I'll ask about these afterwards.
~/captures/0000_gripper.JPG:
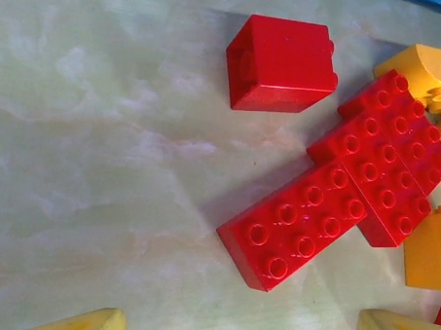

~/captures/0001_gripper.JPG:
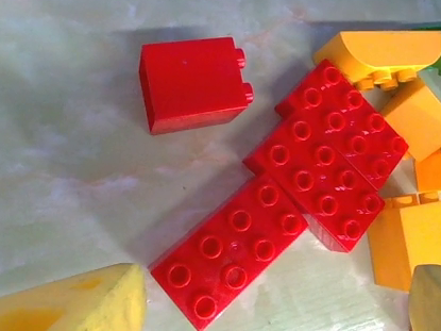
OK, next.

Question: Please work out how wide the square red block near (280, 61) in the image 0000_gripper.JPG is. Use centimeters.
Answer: roughly 4.9 cm

